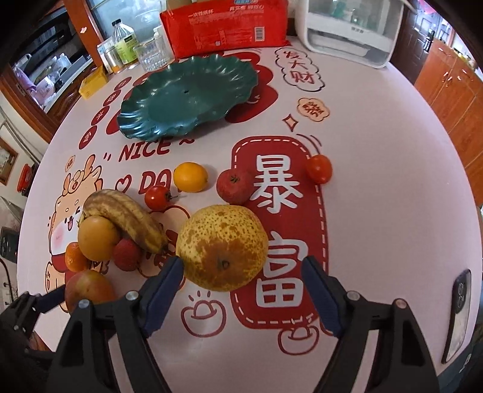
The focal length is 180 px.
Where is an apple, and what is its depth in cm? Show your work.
Pixel: (235, 187)
Opposite edges: (216, 186), (254, 187)
Span in the image = sqrt((254 - 216)^2 + (187 - 186)^2) = 38 px
Physical span ≈ 3.5 cm
Depth = focal length * physical span / span in the image = 180 * 3.5 / 38 = 16.6 cm
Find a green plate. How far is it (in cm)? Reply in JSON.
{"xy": [193, 92], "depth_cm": 25.4}
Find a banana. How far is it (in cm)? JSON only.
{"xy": [113, 205], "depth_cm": 16.2}
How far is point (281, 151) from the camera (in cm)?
20.5
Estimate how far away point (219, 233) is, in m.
0.118
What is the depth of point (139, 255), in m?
0.158
